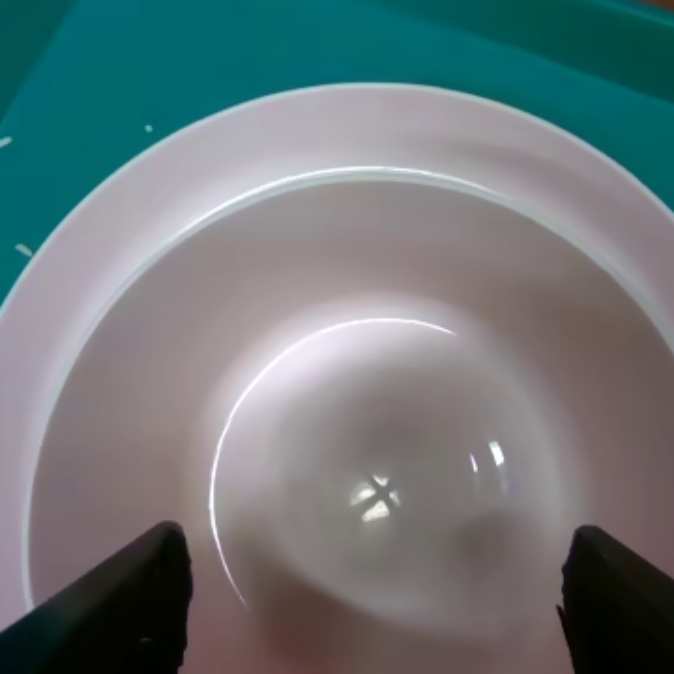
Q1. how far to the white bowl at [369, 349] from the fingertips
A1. ~6.8 cm.

